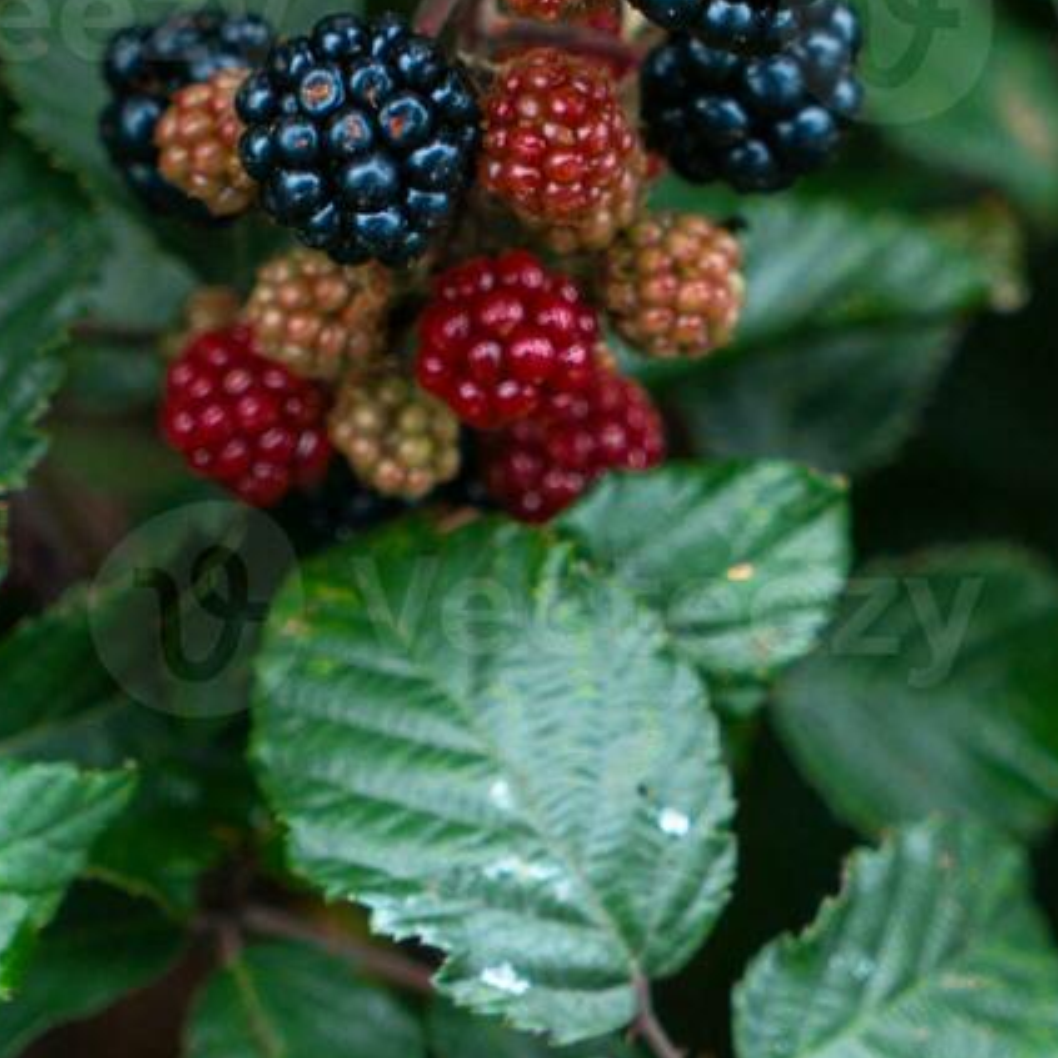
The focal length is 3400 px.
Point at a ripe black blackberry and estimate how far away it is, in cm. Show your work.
Position in the image: (361, 138)
Edge pixels: (313, 28), (416, 256)
Apparent size = sqrt((416 - 313)**2 + (256 - 28)**2) = 250 px
Real size ~ 1.9 cm
Depth = focal length * real size / apparent size = 3400 * 1.9 / 250 = 25.8 cm
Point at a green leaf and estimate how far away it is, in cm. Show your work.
Position in the image: (496, 766)
Edge pixels: (316, 561), (671, 966)
Apparent size = sqrt((671 - 316)**2 + (966 - 561)**2) = 539 px
Real size ~ 4.5 cm
Depth = focal length * real size / apparent size = 3400 * 4.5 / 539 = 28.4 cm
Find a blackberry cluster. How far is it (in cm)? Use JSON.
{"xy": [446, 143], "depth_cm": 25.7}
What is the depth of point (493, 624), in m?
0.285
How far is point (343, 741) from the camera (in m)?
0.282
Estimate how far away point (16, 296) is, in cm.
30.6
